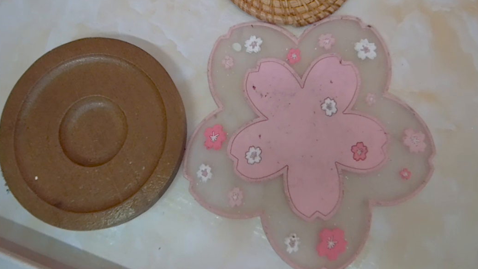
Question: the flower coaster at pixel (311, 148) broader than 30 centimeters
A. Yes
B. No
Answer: B.

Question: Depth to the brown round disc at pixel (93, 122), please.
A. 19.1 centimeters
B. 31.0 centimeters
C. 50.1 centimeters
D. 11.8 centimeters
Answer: A.

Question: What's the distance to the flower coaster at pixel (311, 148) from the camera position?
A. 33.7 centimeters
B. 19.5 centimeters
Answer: B.

